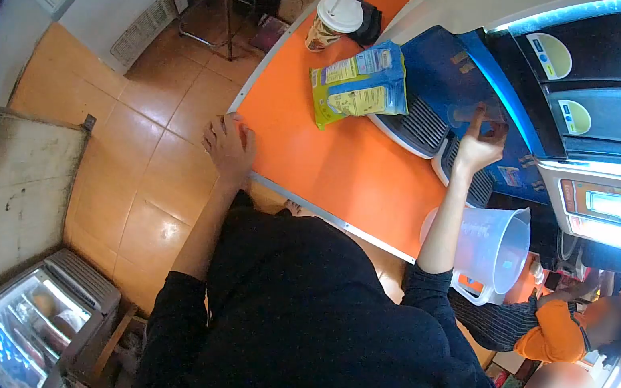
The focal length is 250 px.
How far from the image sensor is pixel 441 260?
1.243 feet

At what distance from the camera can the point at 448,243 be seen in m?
0.374

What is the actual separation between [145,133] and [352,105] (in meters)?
1.193

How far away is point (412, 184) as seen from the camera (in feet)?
2.017

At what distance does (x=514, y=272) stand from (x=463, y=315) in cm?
63.9

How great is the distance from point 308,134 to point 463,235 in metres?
0.433

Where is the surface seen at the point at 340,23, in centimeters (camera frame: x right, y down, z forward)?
(4.7, -30.0, 35.6)

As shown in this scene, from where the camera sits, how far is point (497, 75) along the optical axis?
0.699 ft

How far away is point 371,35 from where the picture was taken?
0.536m

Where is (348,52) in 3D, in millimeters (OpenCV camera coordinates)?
(86, -345, 522)

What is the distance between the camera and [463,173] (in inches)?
13.99

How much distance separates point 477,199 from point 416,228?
8.55 inches

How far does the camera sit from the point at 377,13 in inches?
20.60

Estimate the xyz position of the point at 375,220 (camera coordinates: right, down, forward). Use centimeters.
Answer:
(16.2, 6.8, 60.1)

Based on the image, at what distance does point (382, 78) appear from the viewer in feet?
1.289

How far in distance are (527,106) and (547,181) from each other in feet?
0.591

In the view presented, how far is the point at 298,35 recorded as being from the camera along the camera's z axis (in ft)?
1.614

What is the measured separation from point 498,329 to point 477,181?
31.30 inches
